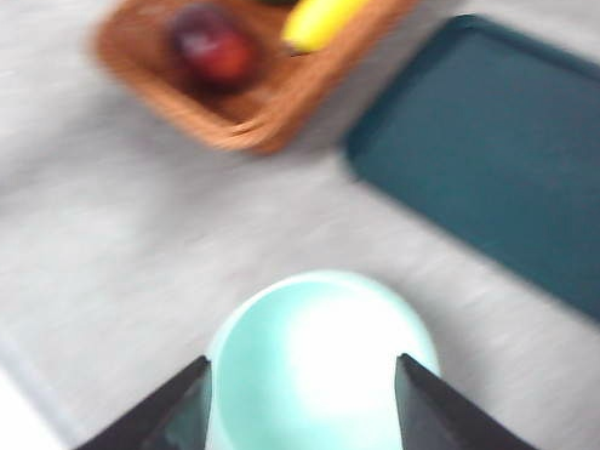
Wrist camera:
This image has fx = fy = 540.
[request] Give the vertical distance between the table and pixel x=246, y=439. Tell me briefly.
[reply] Relative to the table, the height of pixel x=246, y=439 is 2.8 centimetres.
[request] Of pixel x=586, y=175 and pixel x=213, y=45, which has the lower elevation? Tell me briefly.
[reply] Of pixel x=586, y=175 and pixel x=213, y=45, pixel x=586, y=175 is lower.
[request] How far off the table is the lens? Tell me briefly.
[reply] The lens's height over the table is 33.1 centimetres.
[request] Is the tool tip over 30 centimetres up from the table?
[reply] no
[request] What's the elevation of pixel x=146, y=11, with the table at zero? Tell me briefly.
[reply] Relative to the table, the height of pixel x=146, y=11 is 4.7 centimetres.
